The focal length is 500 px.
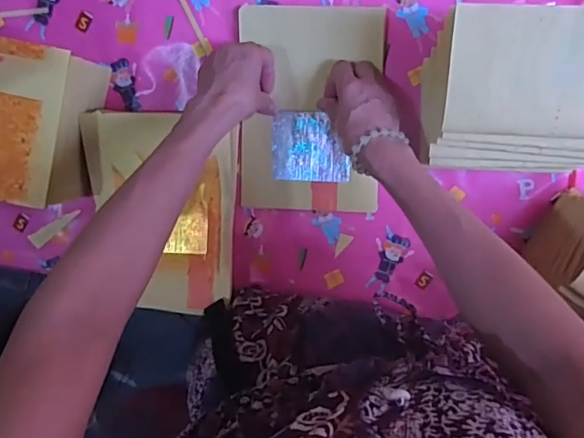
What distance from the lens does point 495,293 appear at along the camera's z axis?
0.375m

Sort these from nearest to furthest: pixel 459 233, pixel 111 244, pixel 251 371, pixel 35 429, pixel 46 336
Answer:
1. pixel 35 429
2. pixel 46 336
3. pixel 111 244
4. pixel 459 233
5. pixel 251 371

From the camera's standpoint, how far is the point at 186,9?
1.815 feet

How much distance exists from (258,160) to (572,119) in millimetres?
330

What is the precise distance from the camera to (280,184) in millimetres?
600

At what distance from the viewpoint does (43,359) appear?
30.8 centimetres

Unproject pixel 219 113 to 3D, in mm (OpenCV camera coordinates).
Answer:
(-65, -97, 447)

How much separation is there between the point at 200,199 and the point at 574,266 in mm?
401

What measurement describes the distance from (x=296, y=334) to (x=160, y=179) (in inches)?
7.75

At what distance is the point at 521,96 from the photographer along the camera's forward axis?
17.38 inches

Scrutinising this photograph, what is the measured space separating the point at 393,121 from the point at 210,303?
289 millimetres

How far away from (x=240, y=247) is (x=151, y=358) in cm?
101.5

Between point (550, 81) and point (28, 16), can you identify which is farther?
point (28, 16)

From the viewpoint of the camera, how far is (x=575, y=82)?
433 mm

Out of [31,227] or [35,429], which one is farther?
[31,227]

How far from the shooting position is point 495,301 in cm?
37.4

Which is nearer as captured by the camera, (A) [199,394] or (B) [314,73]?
(A) [199,394]

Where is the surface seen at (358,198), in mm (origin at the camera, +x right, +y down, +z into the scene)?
(79, -27, 593)

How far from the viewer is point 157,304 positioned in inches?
25.75

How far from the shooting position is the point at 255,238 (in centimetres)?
61.5

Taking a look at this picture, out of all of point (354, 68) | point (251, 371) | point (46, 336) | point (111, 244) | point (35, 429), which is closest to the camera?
point (35, 429)

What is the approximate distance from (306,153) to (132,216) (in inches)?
10.26

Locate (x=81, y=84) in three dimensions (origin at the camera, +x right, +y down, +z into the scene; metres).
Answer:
(-0.222, -0.143, 0.519)
